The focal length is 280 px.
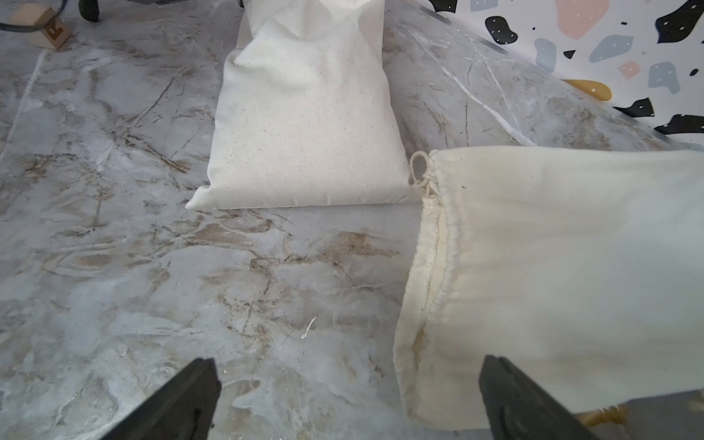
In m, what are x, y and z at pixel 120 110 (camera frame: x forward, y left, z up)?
(0.292, 0.241, 0.107)

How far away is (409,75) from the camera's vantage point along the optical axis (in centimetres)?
33.8

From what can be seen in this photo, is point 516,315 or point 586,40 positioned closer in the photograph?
point 516,315

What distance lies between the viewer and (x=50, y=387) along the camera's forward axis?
0.650 feet

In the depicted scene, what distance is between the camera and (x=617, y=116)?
0.33m

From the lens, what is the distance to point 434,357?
193mm

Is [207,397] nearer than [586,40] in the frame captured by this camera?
Yes

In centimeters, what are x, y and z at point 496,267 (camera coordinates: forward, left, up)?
(17.6, -8.9, -2.7)

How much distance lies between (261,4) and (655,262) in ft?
1.08

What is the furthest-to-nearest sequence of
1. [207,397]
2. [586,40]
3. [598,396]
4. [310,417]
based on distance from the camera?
[586,40], [310,417], [598,396], [207,397]

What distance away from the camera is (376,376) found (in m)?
0.21

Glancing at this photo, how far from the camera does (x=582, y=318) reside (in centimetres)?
17.7

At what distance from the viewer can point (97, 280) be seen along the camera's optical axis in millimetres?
227

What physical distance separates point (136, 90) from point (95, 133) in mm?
60

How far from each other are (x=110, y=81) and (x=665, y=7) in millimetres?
588

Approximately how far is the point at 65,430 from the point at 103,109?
26.6cm

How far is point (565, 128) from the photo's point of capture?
32.0 centimetres

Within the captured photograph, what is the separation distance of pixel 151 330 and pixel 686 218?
1.207ft

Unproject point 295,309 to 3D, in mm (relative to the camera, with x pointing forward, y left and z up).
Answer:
(226, 44, -65)

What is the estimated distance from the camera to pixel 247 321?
220 mm

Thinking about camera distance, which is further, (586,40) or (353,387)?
(586,40)

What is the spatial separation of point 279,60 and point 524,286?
0.23 m

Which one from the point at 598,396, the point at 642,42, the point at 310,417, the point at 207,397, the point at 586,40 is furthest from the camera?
the point at 586,40
